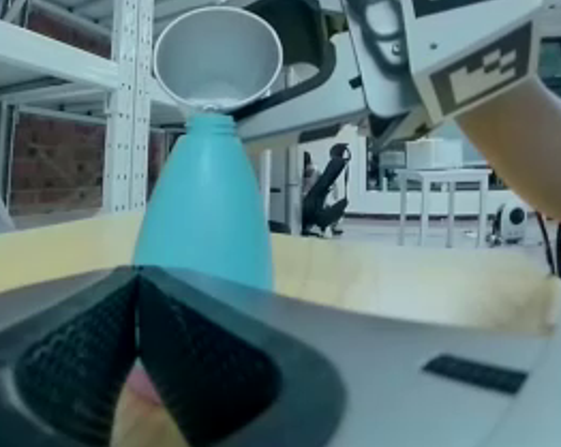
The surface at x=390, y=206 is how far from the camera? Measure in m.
about 4.984 metres
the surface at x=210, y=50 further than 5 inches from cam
yep
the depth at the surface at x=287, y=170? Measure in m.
about 2.312 metres
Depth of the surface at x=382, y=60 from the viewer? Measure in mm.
about 164 millimetres
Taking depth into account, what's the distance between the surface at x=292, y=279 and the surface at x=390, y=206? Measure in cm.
about 490.0 centimetres
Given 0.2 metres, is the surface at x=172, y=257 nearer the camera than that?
yep
